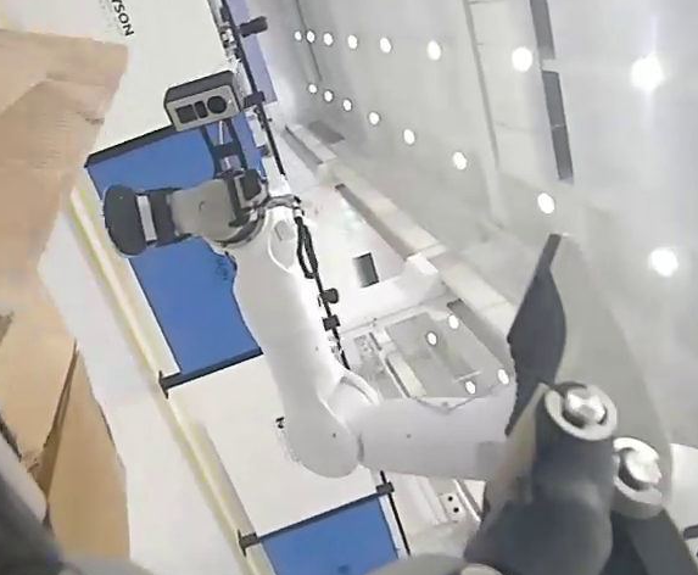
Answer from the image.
<question>Estimate the camera's range to the spot at pixel [323, 105]. Report lengths in m.</question>
<answer>7.77 meters</answer>
<question>I want to know how far the spot at pixel [630, 78] is from the camera. Report lengths in m.</question>
<answer>4.90 meters</answer>
<question>Work out how far the spot at pixel [320, 48] is from the camera's viewpoint. Report lengths in m.</question>
<answer>7.41 meters</answer>
<question>please estimate depth for the spot at pixel [117, 401]
Report lengths in m.</question>
<answer>2.69 meters</answer>
<question>How far into the scene is the spot at pixel [139, 297], counting from the camera? Report lengths in m.</question>
<answer>3.25 meters</answer>
<question>What's the z-distance of the spot at pixel [182, 45] from the camera? Report lengths in m.</question>
<answer>2.67 meters</answer>
<question>The spot at pixel [531, 106] — depth? Report lengths in m.</question>
<answer>5.87 meters</answer>
